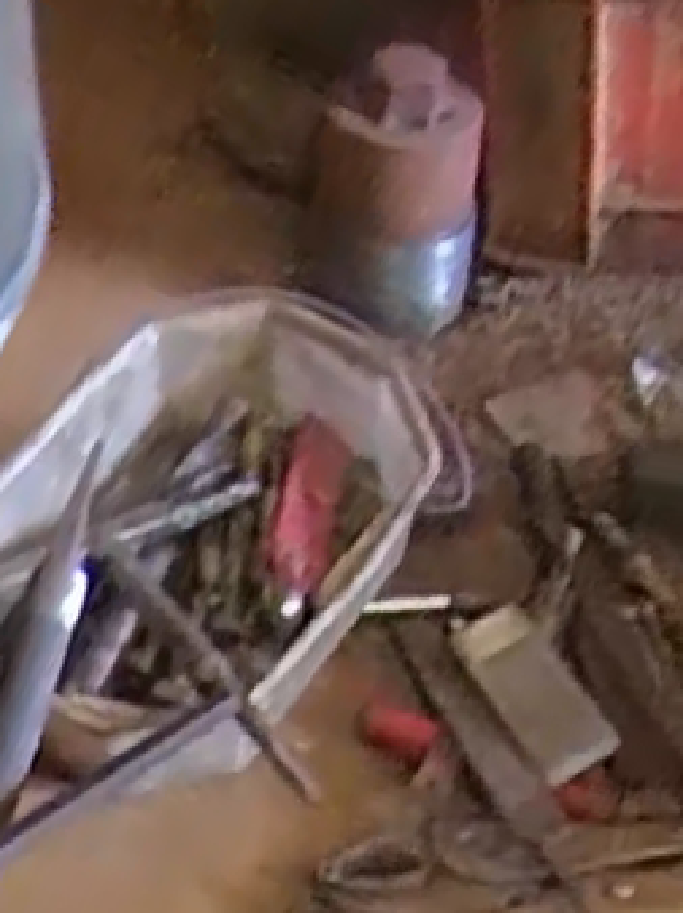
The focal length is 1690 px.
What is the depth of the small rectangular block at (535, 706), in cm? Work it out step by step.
Edge pixels: (480, 616), (587, 767)
Physical size ≈ 6.4 cm
Size in the image = √((587 − 480)² + (767 − 616)²) = 185 px
Depth = focal length × physical size / size in the image = 1690 × 6.4 / 185 = 58.5 cm
